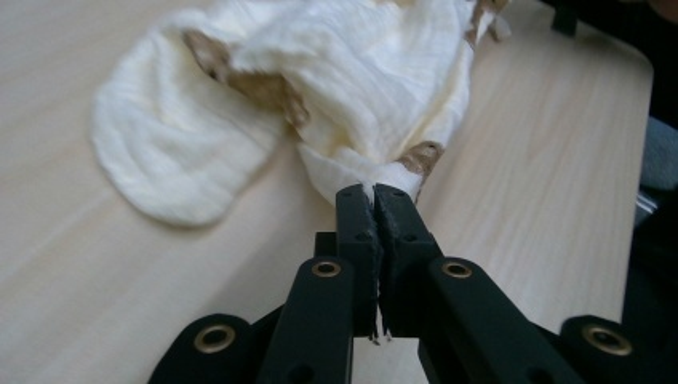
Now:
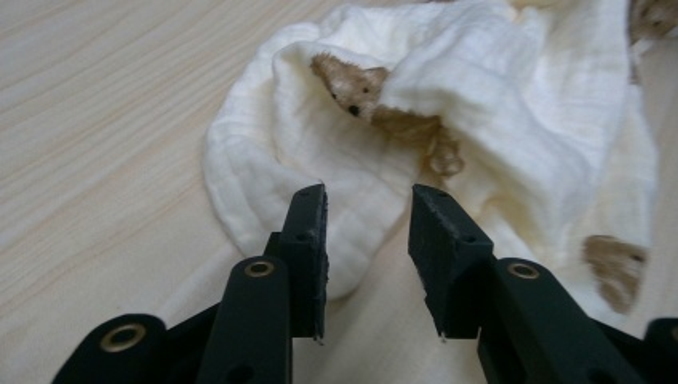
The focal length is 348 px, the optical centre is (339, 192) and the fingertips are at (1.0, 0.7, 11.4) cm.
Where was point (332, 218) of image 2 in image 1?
[203, 165]
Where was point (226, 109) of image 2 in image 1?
[113, 77]
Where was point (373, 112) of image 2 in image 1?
[226, 75]
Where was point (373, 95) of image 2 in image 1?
[226, 61]
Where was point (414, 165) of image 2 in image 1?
[279, 125]
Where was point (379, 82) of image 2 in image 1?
[233, 48]
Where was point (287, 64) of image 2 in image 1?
[165, 39]
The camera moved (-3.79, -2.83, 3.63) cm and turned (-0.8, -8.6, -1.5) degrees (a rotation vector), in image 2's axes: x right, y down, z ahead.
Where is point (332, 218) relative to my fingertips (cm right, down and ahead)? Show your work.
In image 1: (203, 165)
Lens distortion: small
With the camera's turn undone = (203, 165) rotated by (0.8, 8.6, 1.5) degrees = (261, 159)
Shift in x = 261 − 332 = -71 px
Pixels from centre = 261 − 339 = -78 px
Depth = (focal length × move right − pixels from centre × move ahead) / shift = (348 × (-3.79) − (-78) × 3.63) / (-71) = (-1318.92 − (-283.14)) / (-71) = -1035.78 / (-71) = 14.6 cm
Right of the camera = (x − centre x) × depth / focal length = (332 − 339) × 14.6 / 348 = -0.3 cm
Down from the camera = (y − centre y) × depth / focal length = (218 − 192) × 14.6 / 348 = 1.1 cm
From the fingertips = (right, down, depth) − fingertips = (-0.3, 1.1, 14.6) − (1.0, 0.7, 11.4) = (-1.3, 0.4, 3.2) cm
Would the fingertips close on that exact spot? no
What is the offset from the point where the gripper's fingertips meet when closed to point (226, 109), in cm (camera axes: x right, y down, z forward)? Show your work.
In image 1: (113, 77)
Lens distortion: small
With the camera's turn undone = (113, 77) rotated by (0.8, 8.6, 1.5) degrees = (183, 76)
Shift in x = 183 − 226 = -43 px
Pixels from centre = 183 − 339 = -156 px
Depth = (focal length × move right − pixels from centre × move ahead) / shift = (348 × (-3.79) − (-156) × 3.63) / (-43) = (-1318.92 − (-566.28)) / (-43) = -752.64 / (-43) = 17.5 cm
Right of the camera = (x − centre x) × depth / focal length = (226 − 339) × 17.5 / 348 = -5.7 cm
Down from the camera = (y − centre y) × depth / focal length = (109 − 192) × 17.5 / 348 = -4.2 cm
From the fingertips = (right, down, depth) − fingertips = (-5.7, -4.2, 17.5) − (1.0, 0.7, 11.4) = (-6.7, -4.9, 6.1) cm
Would the fingertips close on that exact spot? no
